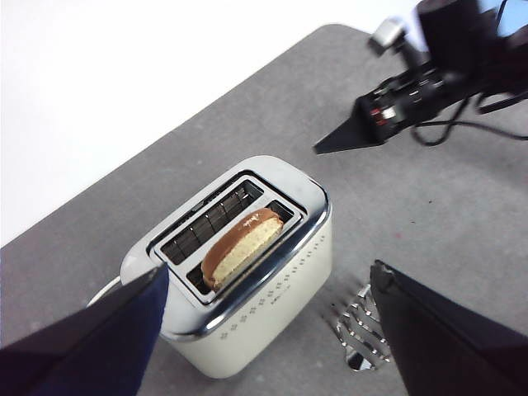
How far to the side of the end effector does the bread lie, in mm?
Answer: 34 millimetres left
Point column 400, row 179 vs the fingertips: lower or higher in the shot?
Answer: higher
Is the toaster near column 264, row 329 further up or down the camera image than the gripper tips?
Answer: down
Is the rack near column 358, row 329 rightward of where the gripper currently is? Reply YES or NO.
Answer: YES
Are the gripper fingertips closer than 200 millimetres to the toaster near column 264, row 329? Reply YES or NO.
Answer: NO
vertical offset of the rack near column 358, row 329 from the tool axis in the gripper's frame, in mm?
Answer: 285 millimetres down
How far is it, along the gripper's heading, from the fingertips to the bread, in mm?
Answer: 252 millimetres
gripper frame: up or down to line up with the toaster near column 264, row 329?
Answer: down
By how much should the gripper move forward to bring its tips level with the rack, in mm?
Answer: 314 millimetres
